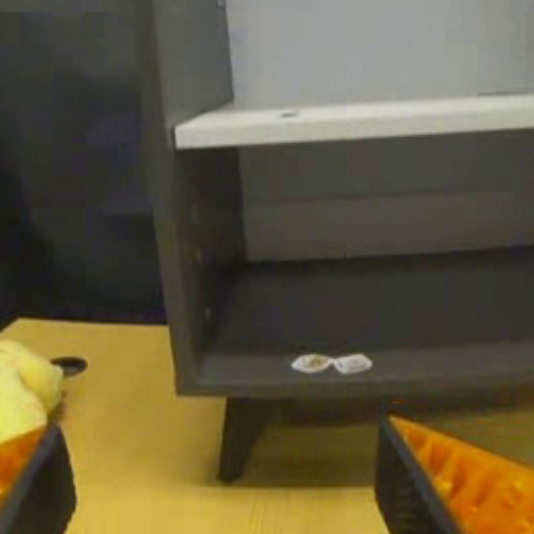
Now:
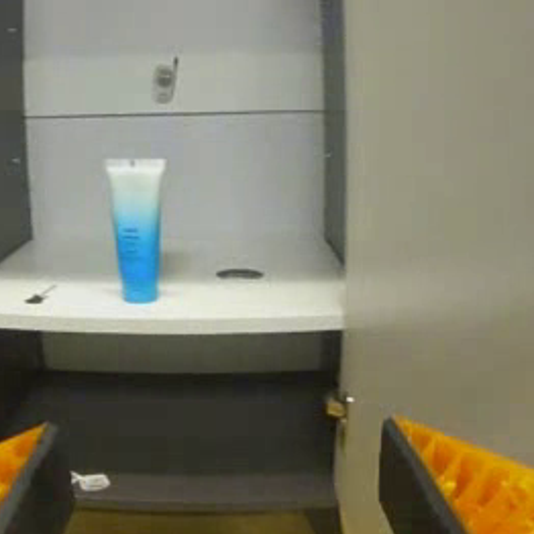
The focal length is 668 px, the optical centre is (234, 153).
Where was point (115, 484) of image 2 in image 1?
[373, 363]
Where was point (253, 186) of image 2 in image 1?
[479, 21]
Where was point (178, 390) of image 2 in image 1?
[417, 262]
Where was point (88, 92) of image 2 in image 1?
out of view
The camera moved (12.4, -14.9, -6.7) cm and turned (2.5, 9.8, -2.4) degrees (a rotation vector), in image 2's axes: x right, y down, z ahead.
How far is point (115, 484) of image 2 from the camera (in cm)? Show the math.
In image 1: (373, 363)
Lens distortion: too large to triangulate
Depth ≈ 50.6 cm
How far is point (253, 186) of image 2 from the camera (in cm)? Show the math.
In image 1: (479, 21)
Lens distortion: too large to triangulate
Depth ≈ 75.6 cm
